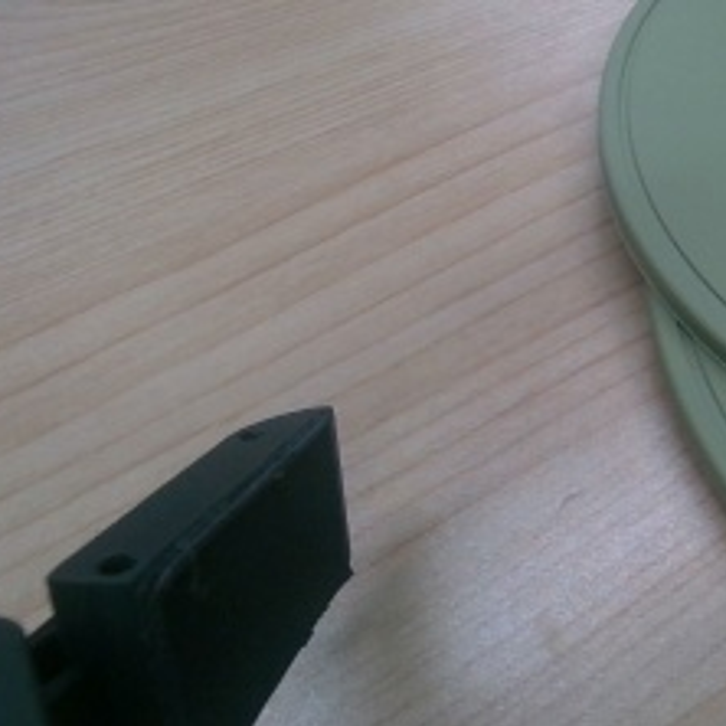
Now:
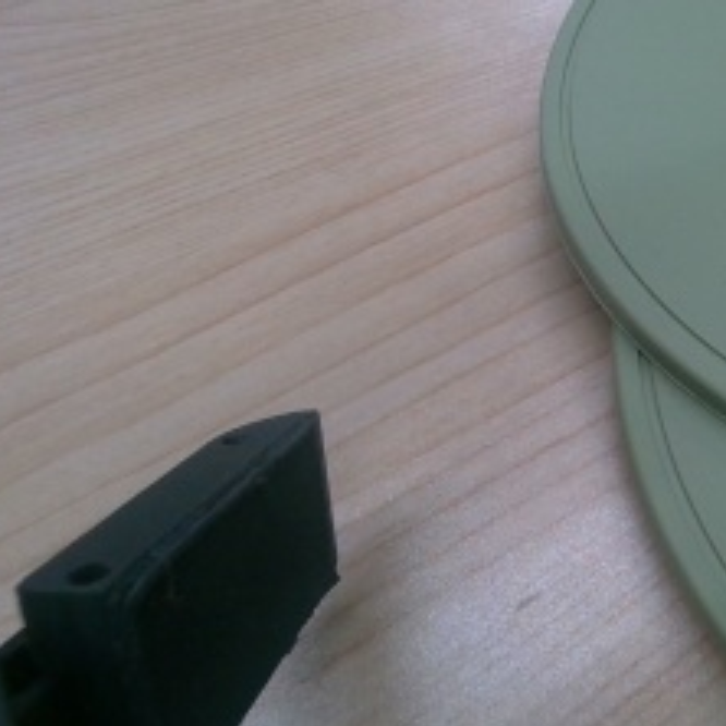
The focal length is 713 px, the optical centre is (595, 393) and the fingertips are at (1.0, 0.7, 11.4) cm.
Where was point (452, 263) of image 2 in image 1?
[493, 210]
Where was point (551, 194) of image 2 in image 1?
[603, 168]
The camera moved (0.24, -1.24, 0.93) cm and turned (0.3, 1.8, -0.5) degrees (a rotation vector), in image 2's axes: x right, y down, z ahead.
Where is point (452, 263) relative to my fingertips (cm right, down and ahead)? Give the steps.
In image 1: (493, 210)
Lens distortion: small
Corrected for the turn = (493, 210) rotated by (-0.3, -1.8, 0.5) degrees = (472, 212)
Shift in y = 212 − 263 = -51 px
Pixels from centre = 212 − 393 = -181 px
Depth = (focal length × move down − pixels from centre × move ahead) ÷ shift = (713 × (-1.24) − (-181) × 0.93) ÷ (-51) = (-884.12 − (-168.33)) ÷ (-51) = -715.79 ÷ (-51) = 14.0 cm
Right of the camera = (x − centre x) × depth ÷ focal length = (452 − 595) × 14.0 ÷ 713 = -2.8 cm
Down from the camera = (y − centre y) × depth ÷ focal length = (263 − 393) × 14.0 ÷ 713 = -2.6 cm
From the fingertips = (right, down, depth) − fingertips = (-2.8, -2.6, 14.0) − (1.0, 0.7, 11.4) = (-3.8, -3.3, 2.6) cm
Would the fingertips close on that exact spot? no
